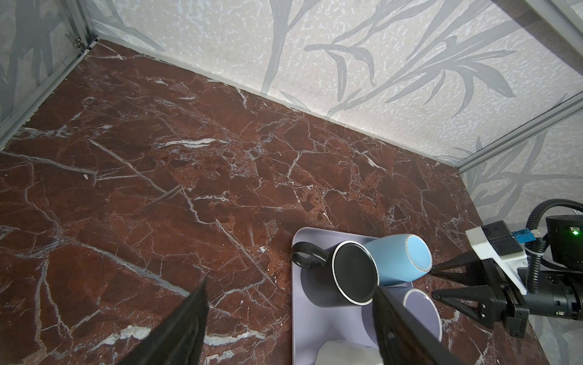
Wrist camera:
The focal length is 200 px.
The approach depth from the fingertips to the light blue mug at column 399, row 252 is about 18.9 centimeters.
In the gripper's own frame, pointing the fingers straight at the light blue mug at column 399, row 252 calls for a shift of 18.1 centimeters to the right and 16.3 centimeters down.
